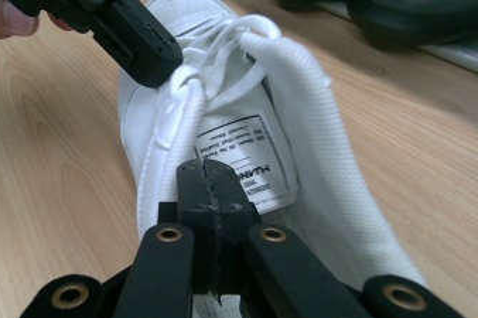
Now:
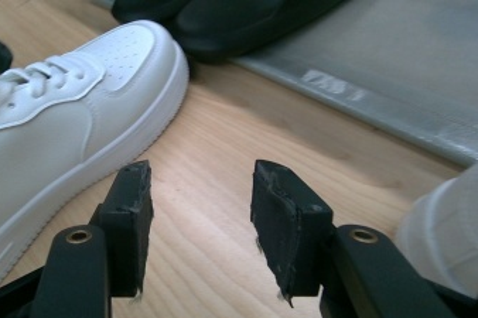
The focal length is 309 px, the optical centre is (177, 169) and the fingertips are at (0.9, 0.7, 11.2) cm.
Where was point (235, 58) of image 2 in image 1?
[436, 46]
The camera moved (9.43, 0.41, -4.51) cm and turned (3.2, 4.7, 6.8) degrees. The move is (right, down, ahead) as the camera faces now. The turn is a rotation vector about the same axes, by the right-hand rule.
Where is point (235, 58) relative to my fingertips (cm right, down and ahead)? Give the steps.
In image 1: (436, 46)
Lens distortion: small
Without the rotation = (436, 46) rotated by (-3.2, -4.7, -6.8) degrees = (377, 46)
Shift in x = 377 - 235 = 142 px
Pixels from centre = 377 - 177 = 200 px
Depth = (focal length × move right - pixels from centre × move ahead) / shift = (309 × 9.43 - 200 × (-4.51)) / 142 = (2913.87 - (-902)) / 142 = 3815.87 / 142 = 26.9 cm
Right of the camera = (x - centre x) × depth / focal length = (235 - 177) × 26.9 / 309 = 5.0 cm
Down from the camera = (y - centre y) × depth / focal length = (58 - 169) × 26.9 / 309 = -9.7 cm
From the fingertips = (right, down, depth) - fingertips = (5.0, -9.7, 26.9) - (0.9, 0.7, 11.2) = (4.1, -10.4, 15.7) cm
Is that point where the fingertips would close? no
